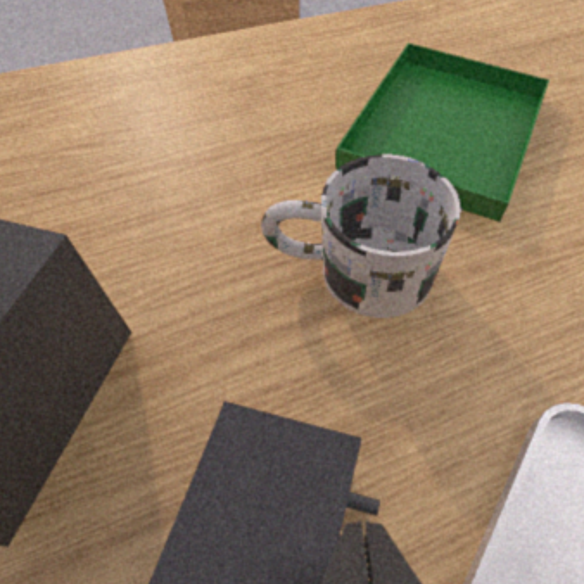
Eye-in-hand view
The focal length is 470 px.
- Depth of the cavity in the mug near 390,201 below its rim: 0.056 metres
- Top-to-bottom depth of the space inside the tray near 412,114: 0.017 metres
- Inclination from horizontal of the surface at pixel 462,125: 0 deg
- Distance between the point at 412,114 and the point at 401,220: 0.128 metres
